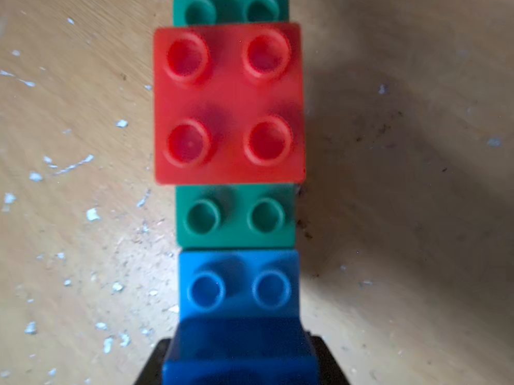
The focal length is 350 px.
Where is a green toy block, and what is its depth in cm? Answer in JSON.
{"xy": [225, 216], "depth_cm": 8.5}
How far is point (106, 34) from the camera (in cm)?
20.4
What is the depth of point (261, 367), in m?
0.07
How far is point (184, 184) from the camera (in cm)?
7.9
